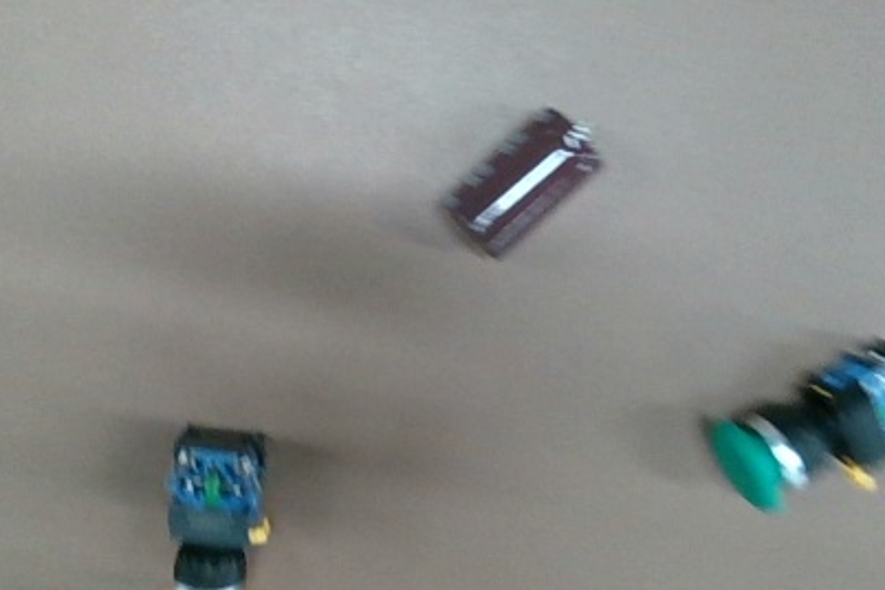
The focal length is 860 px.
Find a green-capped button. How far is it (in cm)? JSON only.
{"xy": [824, 423], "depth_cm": 31.8}
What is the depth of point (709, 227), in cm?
32.5
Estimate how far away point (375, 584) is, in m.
0.36
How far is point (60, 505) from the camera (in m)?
0.36
